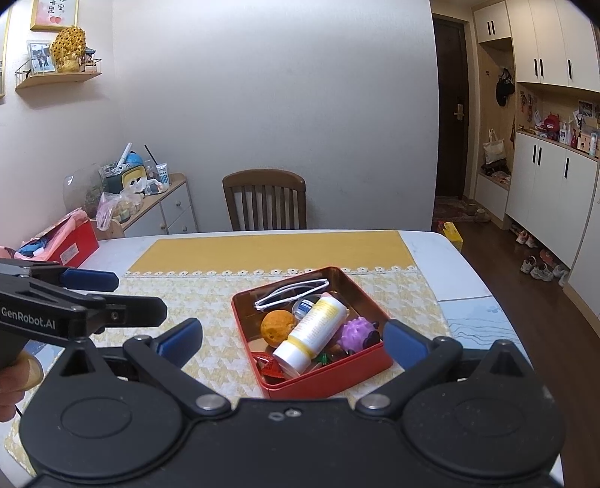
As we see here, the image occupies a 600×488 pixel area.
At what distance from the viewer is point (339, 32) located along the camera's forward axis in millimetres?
930

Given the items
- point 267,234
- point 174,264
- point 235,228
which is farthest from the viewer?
point 235,228

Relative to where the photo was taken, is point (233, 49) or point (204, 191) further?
point (204, 191)

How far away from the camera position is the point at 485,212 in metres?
2.284

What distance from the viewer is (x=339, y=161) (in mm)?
1248

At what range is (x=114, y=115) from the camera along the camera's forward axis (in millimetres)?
1086

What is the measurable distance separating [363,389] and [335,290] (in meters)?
0.191

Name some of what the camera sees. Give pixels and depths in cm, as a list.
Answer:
- red wrapper (268, 366): 34.2 cm
- counter (442, 255): 56.5 cm

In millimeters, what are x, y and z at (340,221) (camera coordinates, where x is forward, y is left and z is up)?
(1407, -230, 180)

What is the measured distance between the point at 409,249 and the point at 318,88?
88.9cm

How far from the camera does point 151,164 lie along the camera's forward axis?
117.2 cm

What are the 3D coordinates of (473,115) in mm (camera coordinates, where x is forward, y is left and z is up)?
(2209, -1872, 1487)

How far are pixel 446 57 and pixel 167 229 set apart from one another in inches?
117.50

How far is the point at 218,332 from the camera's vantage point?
0.427 metres

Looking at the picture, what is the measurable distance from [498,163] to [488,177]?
0.737 ft

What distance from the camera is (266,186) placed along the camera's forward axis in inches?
49.89

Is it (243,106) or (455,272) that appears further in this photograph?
(243,106)

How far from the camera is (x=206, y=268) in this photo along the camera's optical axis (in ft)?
1.952
